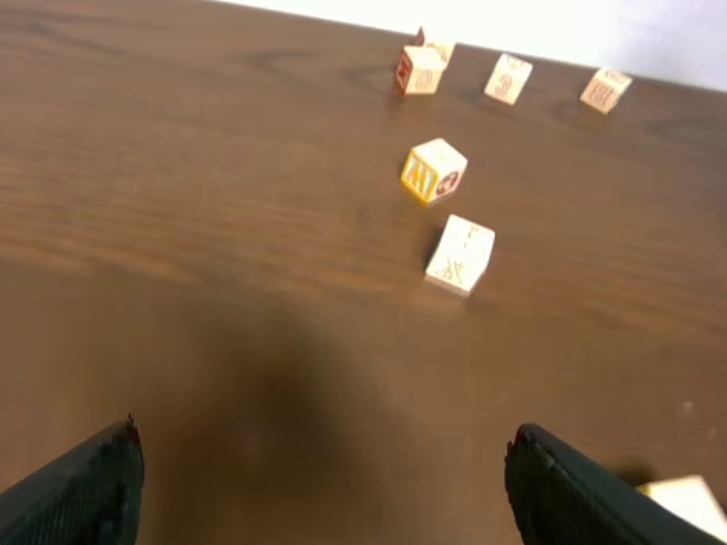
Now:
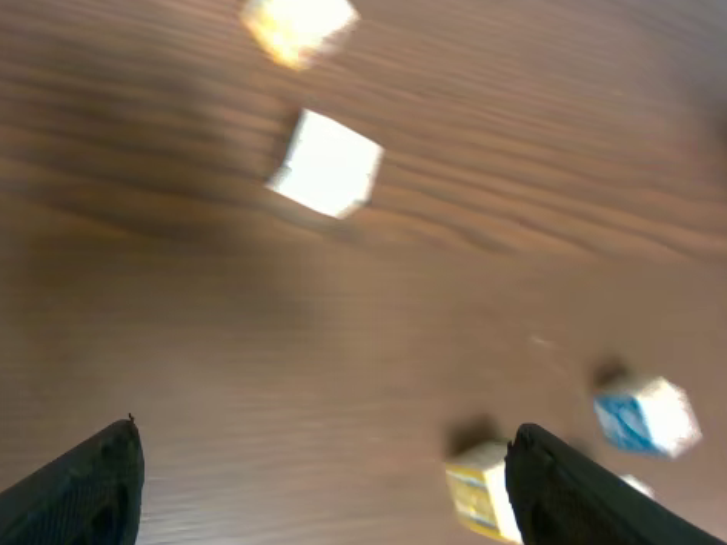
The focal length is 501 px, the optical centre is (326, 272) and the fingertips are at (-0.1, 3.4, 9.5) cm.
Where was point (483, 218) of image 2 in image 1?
[605, 302]
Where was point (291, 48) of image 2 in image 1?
[431, 190]
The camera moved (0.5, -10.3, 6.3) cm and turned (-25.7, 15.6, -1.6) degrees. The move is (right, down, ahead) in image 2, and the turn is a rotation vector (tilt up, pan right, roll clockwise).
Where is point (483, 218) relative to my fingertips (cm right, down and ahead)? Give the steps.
Match in image 1: (605, 302)
Lens distortion: small
With the camera's turn undone = (605, 302) rotated by (25.7, -15.6, 1.6) degrees = (460, 81)
Disparity in y = 81 - 218 = -137 px
Pixels from centre = 81 - 272 = -191 px
Depth = (focal length · move down - pixels from centre · move ahead) / disparity = (501 · (-10.3) - (-191) · 6.3) / (-137) = (-5160.3 - (-1203.3)) / (-137) = -3957 / (-137) = 28.9 cm
Right of the camera = (x - centre x) · depth / focal length = (483 - 326) · 28.9 / 501 = 9.1 cm
Down from the camera = (y - centre y) · depth / focal length = (218 - 272) · 28.9 / 501 = -3.1 cm
From the fingertips = (right, down, depth) - fingertips = (9.1, -3.1, 28.9) - (-0.1, 3.4, 9.5) = (9.2, -6.5, 19.4) cm
Would the fingertips close on that exact spot? no
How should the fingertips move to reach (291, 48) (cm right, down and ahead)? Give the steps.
Match in image 1: (431, 190)
Lens distortion: small
With the camera's turn undone = (431, 190) rotated by (25.7, -15.6, 1.6) degrees = (304, -73)
Disparity in y = -73 - 48 = -121 px
Pixels from centre = -73 - 272 = -345 px
Depth = (focal length · move down - pixels from centre · move ahead) / disparity = (501 · (-10.3) - (-345) · 6.3) / (-121) = (-5160.3 - (-2173.5)) / (-121) = -2986.8 / (-121) = 24.7 cm
Right of the camera ≈ -1.8 cm
Down from the camera ≈ -11.2 cm
From the fingertips = (right, down, depth) - fingertips = (-1.8, -11.2, 24.7) - (-0.1, 3.4, 9.5) = (-1.7, -14.6, 15.2) cm
Would the fingertips close on that exact spot? no
